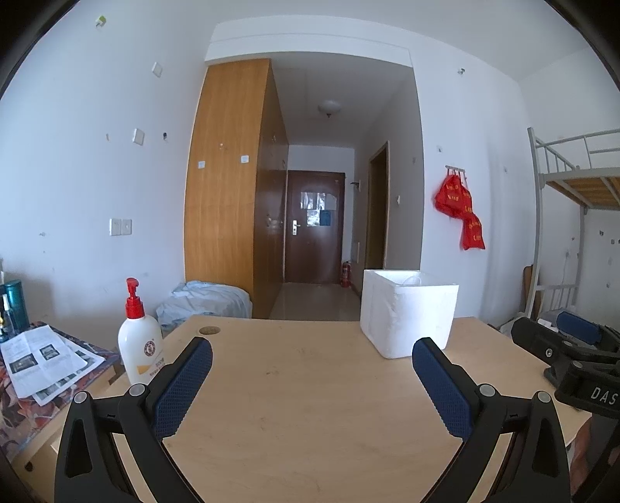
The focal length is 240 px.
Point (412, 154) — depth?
Depth: 67.9 inches.
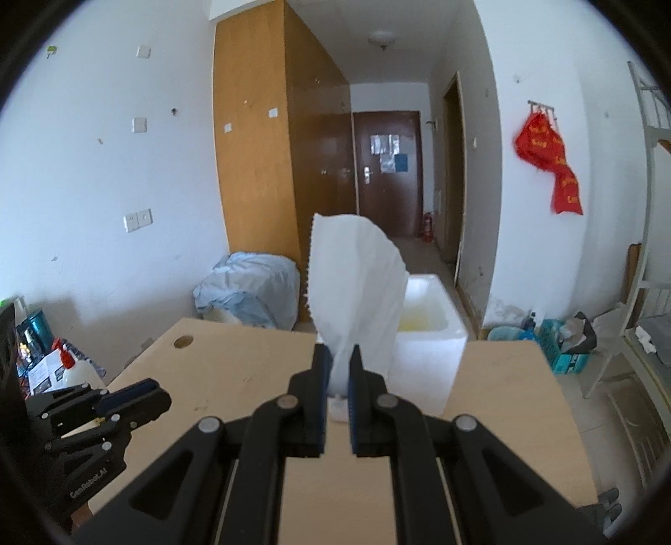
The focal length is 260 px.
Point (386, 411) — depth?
Depth: 2.8 inches.
